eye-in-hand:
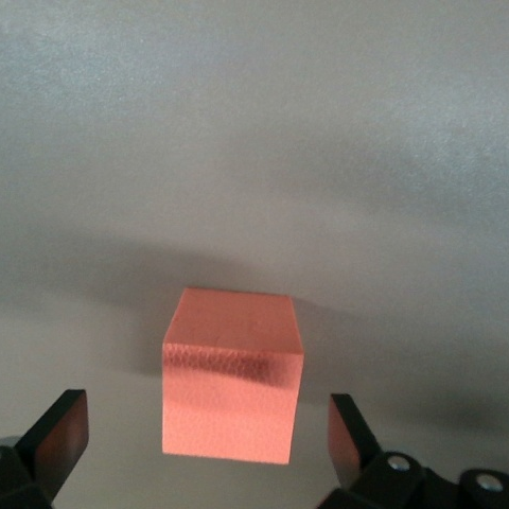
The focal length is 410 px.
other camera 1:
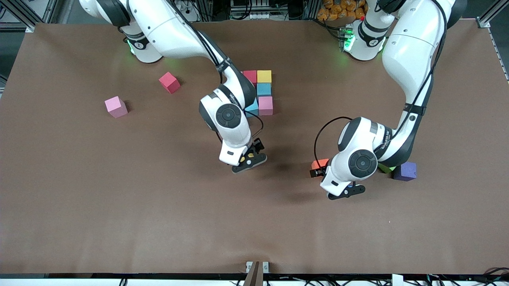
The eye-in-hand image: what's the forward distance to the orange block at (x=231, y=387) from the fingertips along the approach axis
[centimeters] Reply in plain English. It's 1.5 centimetres.
